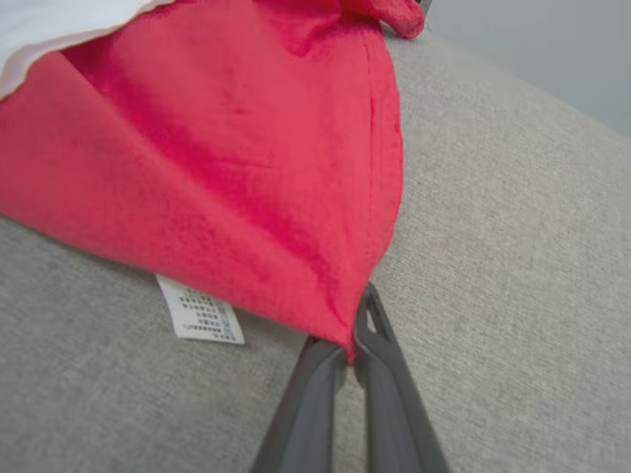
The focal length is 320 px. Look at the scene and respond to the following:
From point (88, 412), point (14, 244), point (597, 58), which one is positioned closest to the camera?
point (88, 412)

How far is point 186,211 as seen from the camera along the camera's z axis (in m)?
0.13

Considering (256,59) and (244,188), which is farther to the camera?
(256,59)

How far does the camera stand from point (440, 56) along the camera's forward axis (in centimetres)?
26.3

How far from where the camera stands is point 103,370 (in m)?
0.11

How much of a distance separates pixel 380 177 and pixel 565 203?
0.13 metres

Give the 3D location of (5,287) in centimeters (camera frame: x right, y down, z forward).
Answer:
(-11.0, 1.8, 11.9)

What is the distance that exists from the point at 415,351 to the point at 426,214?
70mm

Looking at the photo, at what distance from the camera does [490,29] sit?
533mm

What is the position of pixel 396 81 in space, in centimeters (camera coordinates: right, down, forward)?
(5.4, -10.4, 22.0)

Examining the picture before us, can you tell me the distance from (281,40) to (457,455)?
0.23m

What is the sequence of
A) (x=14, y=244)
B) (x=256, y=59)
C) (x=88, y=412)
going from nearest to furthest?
(x=88, y=412) < (x=14, y=244) < (x=256, y=59)

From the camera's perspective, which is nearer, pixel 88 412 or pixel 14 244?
pixel 88 412

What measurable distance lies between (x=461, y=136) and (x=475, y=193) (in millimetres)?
47

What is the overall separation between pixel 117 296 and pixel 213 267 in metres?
0.04

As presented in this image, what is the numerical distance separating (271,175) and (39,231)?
3.59 inches

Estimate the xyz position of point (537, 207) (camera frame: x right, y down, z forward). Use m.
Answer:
(0.131, -0.018, 0.182)

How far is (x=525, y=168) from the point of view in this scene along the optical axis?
0.20m

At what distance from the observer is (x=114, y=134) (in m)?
0.14

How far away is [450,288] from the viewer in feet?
0.47

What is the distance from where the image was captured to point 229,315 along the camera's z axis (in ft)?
0.40

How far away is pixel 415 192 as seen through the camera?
0.17 m

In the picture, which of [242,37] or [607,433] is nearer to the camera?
[607,433]
